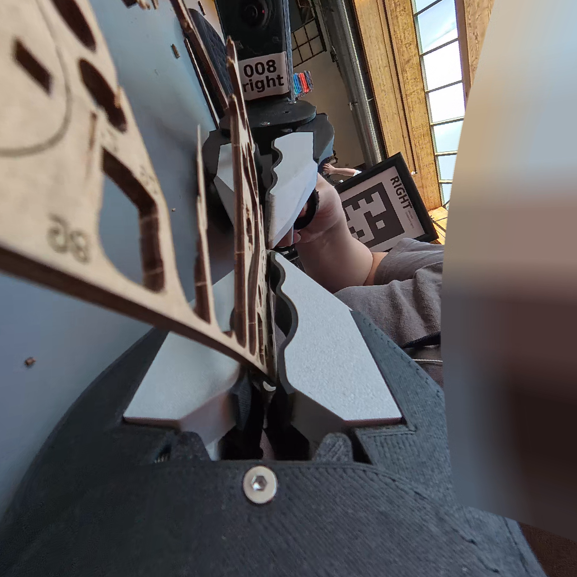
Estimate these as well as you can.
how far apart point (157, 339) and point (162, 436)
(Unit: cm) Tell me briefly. Straight-line distance, point (157, 339) to point (162, 436): 3.1cm.
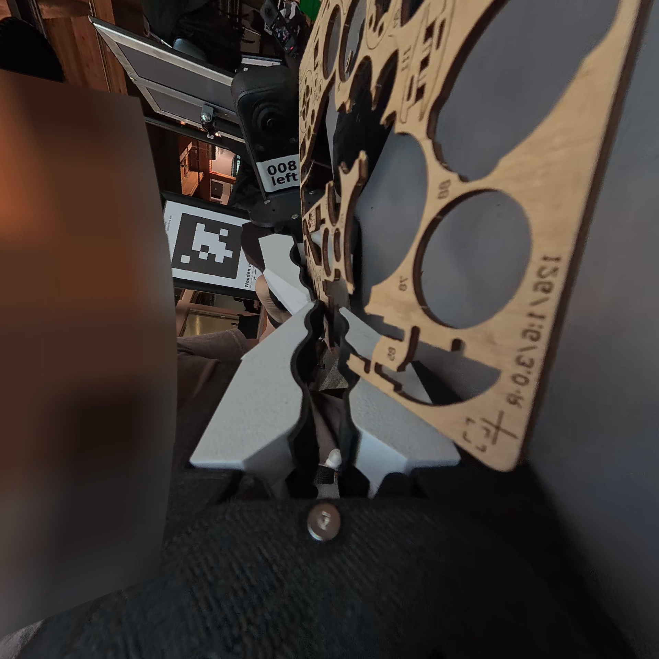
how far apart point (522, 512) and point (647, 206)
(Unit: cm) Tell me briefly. Straight-line distance, point (522, 512) to point (647, 206): 6.4cm.
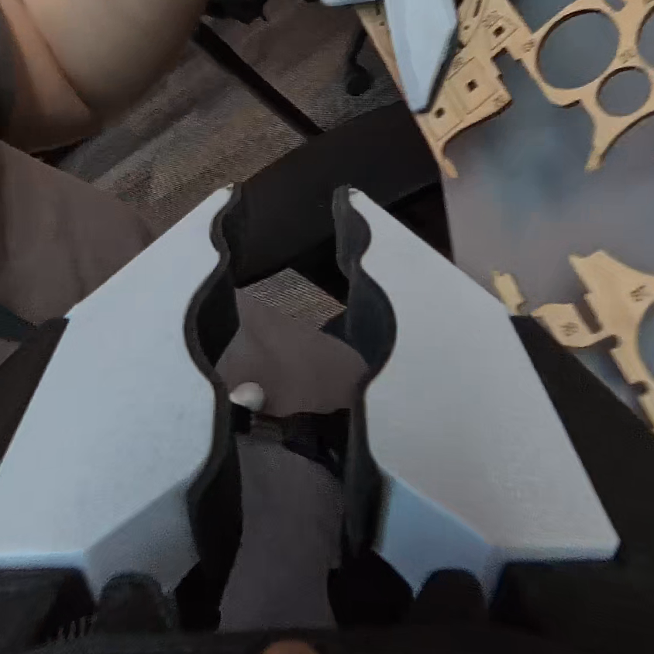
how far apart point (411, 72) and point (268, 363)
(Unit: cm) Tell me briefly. Straight-line distance, point (411, 72) to point (268, 363): 13.5cm.
